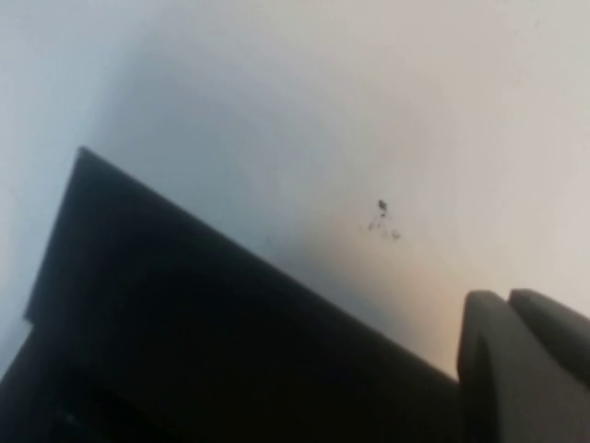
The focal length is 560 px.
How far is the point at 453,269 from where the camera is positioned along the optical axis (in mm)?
222

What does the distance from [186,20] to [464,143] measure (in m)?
0.132

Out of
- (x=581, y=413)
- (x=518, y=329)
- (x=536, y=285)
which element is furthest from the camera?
(x=536, y=285)

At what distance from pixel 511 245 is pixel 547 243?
0.52 inches

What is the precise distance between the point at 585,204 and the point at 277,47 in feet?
0.460

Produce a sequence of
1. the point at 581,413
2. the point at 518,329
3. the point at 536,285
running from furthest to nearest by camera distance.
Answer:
the point at 536,285 > the point at 518,329 > the point at 581,413

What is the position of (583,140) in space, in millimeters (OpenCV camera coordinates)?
(113, -36, 219)

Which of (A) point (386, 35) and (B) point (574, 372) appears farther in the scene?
(A) point (386, 35)

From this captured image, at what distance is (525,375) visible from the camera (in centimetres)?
7.9

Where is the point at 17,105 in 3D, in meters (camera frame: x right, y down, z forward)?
(-0.125, -0.058, 0.257)

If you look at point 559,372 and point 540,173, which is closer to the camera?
point 559,372

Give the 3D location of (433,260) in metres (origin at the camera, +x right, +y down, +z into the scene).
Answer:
(0.056, 0.011, 0.223)

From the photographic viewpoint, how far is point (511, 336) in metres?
0.092

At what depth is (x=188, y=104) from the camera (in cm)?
24.3

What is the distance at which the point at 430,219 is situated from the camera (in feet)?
0.736

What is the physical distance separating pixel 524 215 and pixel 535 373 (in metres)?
0.153

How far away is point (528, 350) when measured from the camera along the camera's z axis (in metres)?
0.087

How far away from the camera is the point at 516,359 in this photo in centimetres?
8.4

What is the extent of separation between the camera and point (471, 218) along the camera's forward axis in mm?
222

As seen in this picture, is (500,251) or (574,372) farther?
(500,251)

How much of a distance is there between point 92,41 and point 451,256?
0.602 ft

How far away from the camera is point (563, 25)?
0.225 metres
